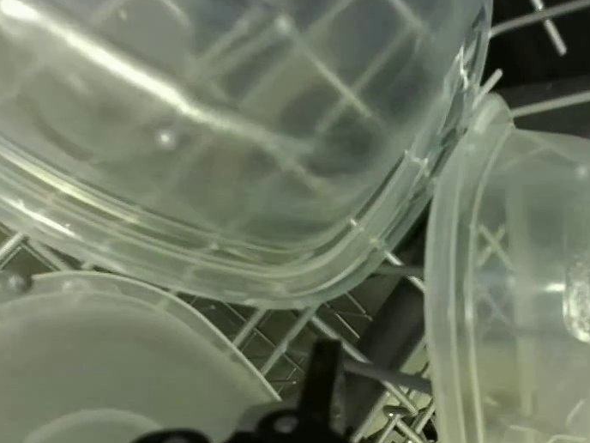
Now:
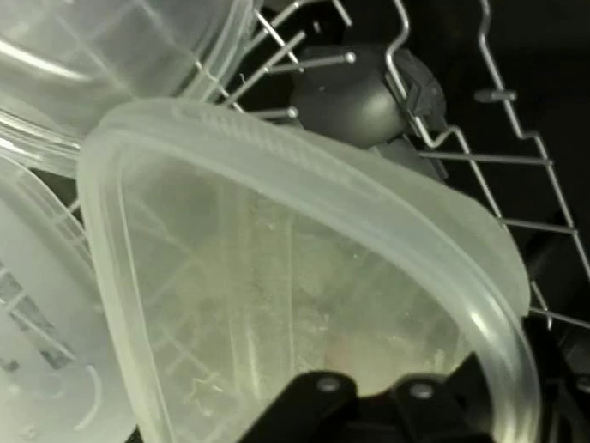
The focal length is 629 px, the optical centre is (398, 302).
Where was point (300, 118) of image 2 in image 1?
hidden
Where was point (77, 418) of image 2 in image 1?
out of view
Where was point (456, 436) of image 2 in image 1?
on the gripper
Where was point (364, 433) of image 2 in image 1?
on the gripper
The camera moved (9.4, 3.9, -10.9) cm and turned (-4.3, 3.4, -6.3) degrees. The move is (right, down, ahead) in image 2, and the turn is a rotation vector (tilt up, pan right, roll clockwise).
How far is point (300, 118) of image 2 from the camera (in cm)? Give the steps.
Same point in image 1: hidden, so can't triangulate
Depth ~ 37.0 cm
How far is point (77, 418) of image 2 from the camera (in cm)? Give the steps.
Same point in image 1: out of view, so can't triangulate
Depth ~ 26.2 cm
